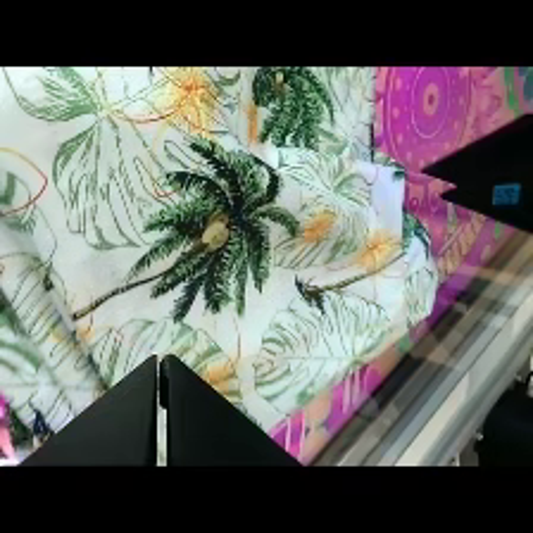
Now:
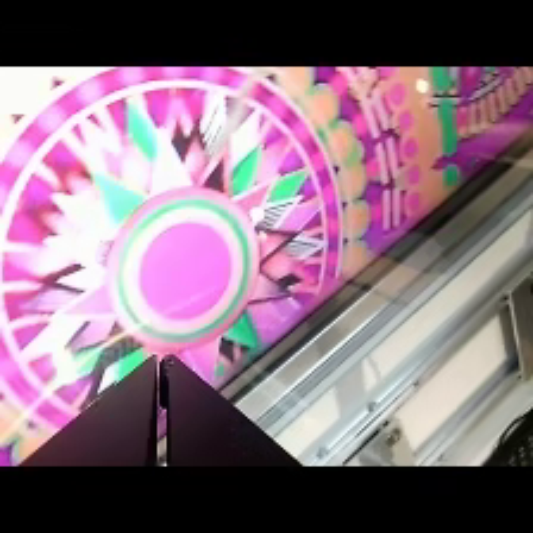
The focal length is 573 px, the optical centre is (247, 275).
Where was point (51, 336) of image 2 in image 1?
out of view
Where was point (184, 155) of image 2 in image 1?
hidden
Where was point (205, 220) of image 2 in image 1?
hidden
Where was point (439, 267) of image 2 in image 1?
[389, 439]
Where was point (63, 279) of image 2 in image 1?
out of view
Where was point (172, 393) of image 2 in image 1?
on the gripper
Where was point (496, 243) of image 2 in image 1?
[441, 405]
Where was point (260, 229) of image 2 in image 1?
hidden
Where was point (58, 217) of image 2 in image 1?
out of view
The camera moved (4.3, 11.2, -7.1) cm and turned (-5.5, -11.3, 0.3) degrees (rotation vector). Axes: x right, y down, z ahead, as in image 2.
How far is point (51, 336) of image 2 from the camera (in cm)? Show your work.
Same point in image 1: out of view, so can't triangulate
Estimated depth ≈ 38.9 cm
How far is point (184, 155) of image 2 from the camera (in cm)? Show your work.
Same point in image 1: hidden, so can't triangulate
Estimated depth ≈ 39.4 cm
